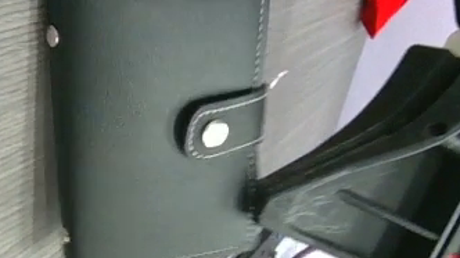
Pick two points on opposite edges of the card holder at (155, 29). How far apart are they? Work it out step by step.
True size ~ 7.7 cm
Edges: (54, 127), (263, 112)
Size in the image = sqrt((263 - 54)**2 + (127 - 112)**2) = 210 px
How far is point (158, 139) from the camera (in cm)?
21.1
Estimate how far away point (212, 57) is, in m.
0.203
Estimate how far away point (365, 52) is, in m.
0.660
